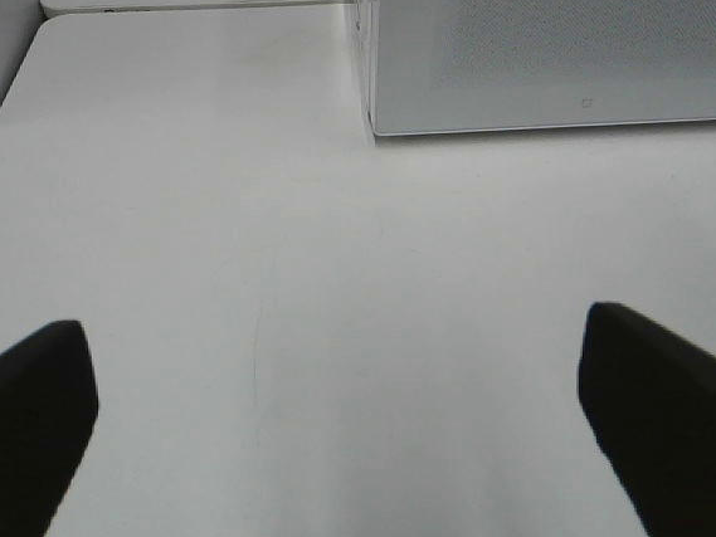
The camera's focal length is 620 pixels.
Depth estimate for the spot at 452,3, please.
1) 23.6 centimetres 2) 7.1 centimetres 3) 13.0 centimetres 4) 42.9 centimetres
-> 4
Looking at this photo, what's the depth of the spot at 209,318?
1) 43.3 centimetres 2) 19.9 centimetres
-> 1
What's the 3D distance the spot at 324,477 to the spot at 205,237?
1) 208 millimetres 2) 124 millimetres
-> 1
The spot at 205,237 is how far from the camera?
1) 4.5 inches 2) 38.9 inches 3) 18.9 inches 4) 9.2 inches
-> 3
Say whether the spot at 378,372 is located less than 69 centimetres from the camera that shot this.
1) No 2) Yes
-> 2
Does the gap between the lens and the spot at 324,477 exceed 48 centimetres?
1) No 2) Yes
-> 1
